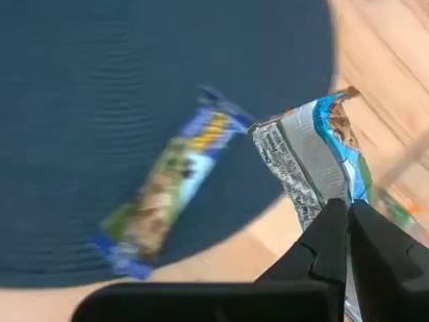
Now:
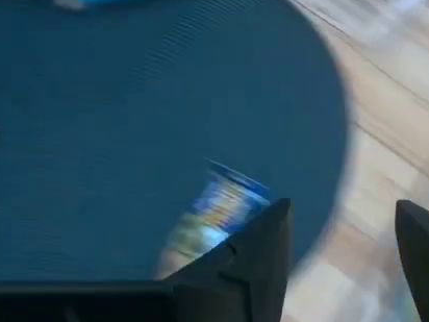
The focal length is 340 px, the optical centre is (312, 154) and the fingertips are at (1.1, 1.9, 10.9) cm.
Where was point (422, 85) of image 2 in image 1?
[401, 46]
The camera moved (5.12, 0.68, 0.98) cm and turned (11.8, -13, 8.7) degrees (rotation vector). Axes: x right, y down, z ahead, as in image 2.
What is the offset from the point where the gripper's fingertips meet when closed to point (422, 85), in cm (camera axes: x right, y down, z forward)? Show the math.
In image 1: (401, 46)
Lens distortion: small
Corrected for the turn = (401, 46) rotated by (-11.8, 13, -8.7) degrees = (470, 95)
Disparity in x = 470 − 422 = 48 px
Pixels from centre = 470 − 312 = 158 px
Depth = (focal length × move right − pixels from centre × move ahead) ÷ disparity = (340 × 5.12 − 158 × 0.98) ÷ 48 = (1740.8 − 154.84) ÷ 48 = 1585.96 ÷ 48 = 33.0 cm
Right of the camera = (x − centre x) × depth ÷ focal length = (422 − 312) × 33.0 ÷ 340 = 10.7 cm
Down from the camera = (y − centre y) × depth ÷ focal length = (85 − 154) × 33.0 ÷ 340 = -6.7 cm
Offset = (right, down, depth) − fingertips = (10.7, -6.7, 33.0) − (1.1, 1.9, 10.9) = (9.6, -8.6, 22.1) cm
Between the fingers? no
